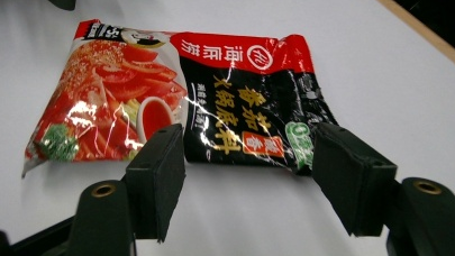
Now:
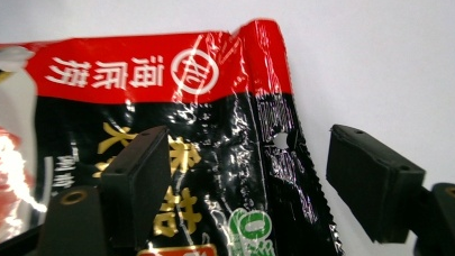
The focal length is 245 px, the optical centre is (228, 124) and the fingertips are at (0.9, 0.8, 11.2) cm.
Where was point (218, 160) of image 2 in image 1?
[276, 101]
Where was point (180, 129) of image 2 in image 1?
[254, 85]
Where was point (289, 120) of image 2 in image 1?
[313, 86]
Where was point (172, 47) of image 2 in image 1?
[246, 43]
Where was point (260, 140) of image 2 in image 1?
[299, 94]
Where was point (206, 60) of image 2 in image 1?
[265, 52]
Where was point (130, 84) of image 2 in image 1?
[224, 58]
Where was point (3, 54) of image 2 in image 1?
[155, 34]
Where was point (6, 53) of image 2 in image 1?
[156, 34]
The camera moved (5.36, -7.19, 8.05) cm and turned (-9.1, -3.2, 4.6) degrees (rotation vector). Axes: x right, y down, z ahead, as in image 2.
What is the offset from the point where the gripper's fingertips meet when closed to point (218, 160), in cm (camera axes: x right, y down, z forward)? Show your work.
Same point in image 1: (276, 101)
Lens distortion: small
Without the rotation = (276, 101) rotated by (9.1, 3.2, -4.6) degrees = (288, 56)
Shift in y = 56 - 160 = -104 px
Pixels from centre = 56 - 124 = -68 px
Depth = (focal length * move down - pixels from centre * move ahead) / shift = (245 * (-7.19) - (-68) * 8.05) / (-104) = (-1761.55 - (-547.4)) / (-104) = -1214.15 / (-104) = 11.7 cm
Right of the camera = (x - centre x) * depth / focal length = (218 - 228) * 11.7 / 245 = -0.5 cm
Down from the camera = (y - centre y) * depth / focal length = (160 - 124) * 11.7 / 245 = 1.7 cm
Offset = (right, down, depth) - fingertips = (-0.5, 1.7, 11.7) - (0.9, 0.8, 11.2) = (-1.4, 0.9, 0.5) cm
Between the fingers? yes
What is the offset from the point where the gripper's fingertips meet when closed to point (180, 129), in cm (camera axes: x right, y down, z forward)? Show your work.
Same point in image 1: (254, 85)
Lens distortion: small
Without the rotation = (254, 85) rotated by (9.1, 3.2, -4.6) degrees = (264, 41)
Shift in y = 41 - 129 = -88 px
Pixels from centre = 41 - 124 = -83 px
Depth = (focal length * move down - pixels from centre * move ahead) / shift = (245 * (-7.19) - (-83) * 8.05) / (-88) = (-1761.55 - (-668.15)) / (-88) = -1093.4 / (-88) = 12.4 cm
Right of the camera = (x - centre x) * depth / focal length = (180 - 228) * 12.4 / 245 = -2.4 cm
Down from the camera = (y - centre y) * depth / focal length = (129 - 124) * 12.4 / 245 = 0.3 cm
Offset = (right, down, depth) - fingertips = (-2.4, 0.3, 12.4) - (0.9, 0.8, 11.2) = (-3.3, -0.5, 1.2) cm
Between the fingers? maybe
